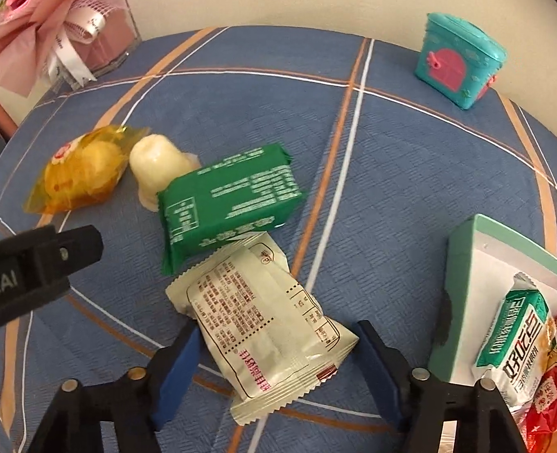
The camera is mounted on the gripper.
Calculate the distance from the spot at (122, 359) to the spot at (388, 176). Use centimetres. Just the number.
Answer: 19.6
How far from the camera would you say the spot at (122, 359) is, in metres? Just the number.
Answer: 0.109
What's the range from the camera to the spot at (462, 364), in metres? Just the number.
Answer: 0.095
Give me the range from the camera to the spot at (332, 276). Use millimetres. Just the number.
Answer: 124
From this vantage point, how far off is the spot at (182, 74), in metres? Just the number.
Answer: 0.217
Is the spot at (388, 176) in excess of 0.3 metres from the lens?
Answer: no
